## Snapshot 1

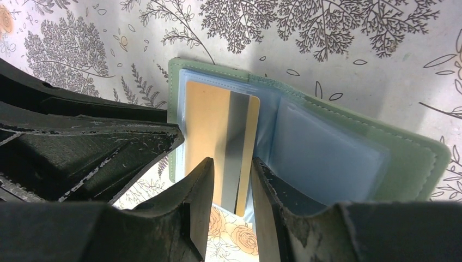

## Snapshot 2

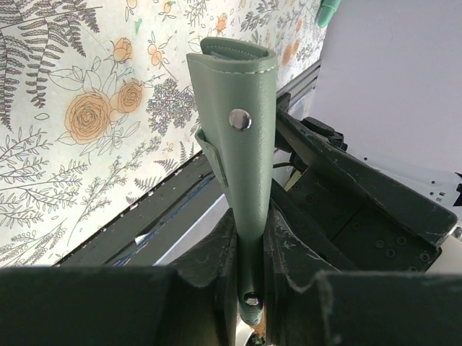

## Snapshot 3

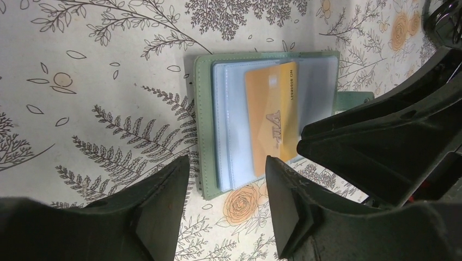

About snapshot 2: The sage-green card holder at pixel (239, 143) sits 9.3cm from the camera.
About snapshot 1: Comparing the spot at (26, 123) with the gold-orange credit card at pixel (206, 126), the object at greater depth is the gold-orange credit card at pixel (206, 126).
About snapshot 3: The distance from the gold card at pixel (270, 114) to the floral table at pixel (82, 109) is 12.7cm.
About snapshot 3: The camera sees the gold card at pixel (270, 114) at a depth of 18.6cm.
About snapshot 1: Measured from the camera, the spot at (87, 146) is 13.2cm away.
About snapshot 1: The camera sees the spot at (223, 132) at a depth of 15.6cm.
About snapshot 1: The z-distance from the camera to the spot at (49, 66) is 25.8cm.
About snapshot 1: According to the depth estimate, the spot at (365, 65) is 11.2cm from the camera.
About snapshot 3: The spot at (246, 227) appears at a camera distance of 21.9cm.
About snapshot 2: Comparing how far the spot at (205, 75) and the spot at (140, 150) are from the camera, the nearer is the spot at (205, 75).
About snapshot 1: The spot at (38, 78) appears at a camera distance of 27.8cm.
